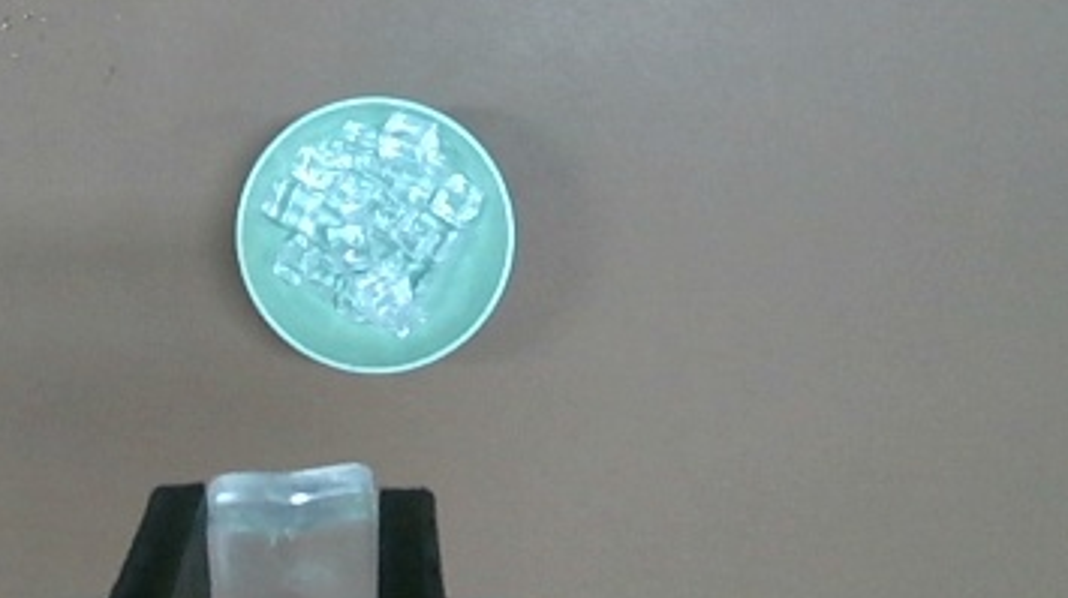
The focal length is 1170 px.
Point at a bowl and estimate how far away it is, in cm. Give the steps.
Position in the image: (374, 238)
Opposite edges: (236, 235), (515, 235)
Size in the image = 515 - 236 = 279 px
Real size ~ 14.1 cm
Distance from the camera = focal length * real size / size in the image = 1170 * 14.1 / 279 = 59.1 cm
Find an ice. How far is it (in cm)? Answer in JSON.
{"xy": [290, 569], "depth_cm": 14.9}
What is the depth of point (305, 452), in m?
0.623
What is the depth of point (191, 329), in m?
0.623
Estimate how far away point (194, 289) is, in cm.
62.2
